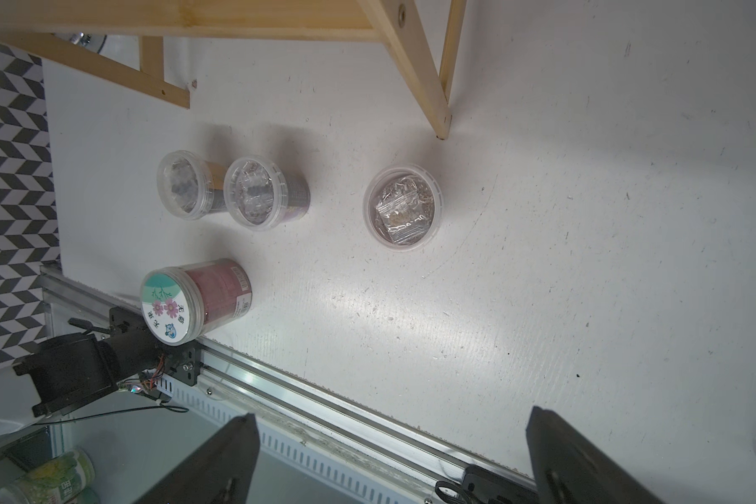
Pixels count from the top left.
Operator: Do you know how far the fingertips are from the flowered lid? No need to be exact.
Robot: 31 centimeters
